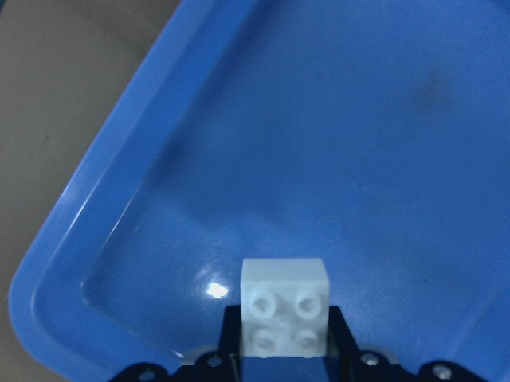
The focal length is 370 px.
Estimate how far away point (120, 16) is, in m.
0.21
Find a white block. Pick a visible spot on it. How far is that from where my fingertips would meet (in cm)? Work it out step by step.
Where the fingertips would meet: at (285, 324), depth ≈ 16.0 cm
White block: at (284, 290), depth ≈ 14.0 cm
Ahead = object depth - fingertip depth = 14.0 - 16.0 = -2.0 cm
Right of the fingertips ≈ -0.2 cm
Down from the fingertips ≈ -2.0 cm
Distance = √(ahead² + right² + down²) = √((-2.0)² + (-0.2)² + (-2.0)²) = 2.8 cm
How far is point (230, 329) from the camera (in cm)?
13.6
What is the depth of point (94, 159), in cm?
18.2
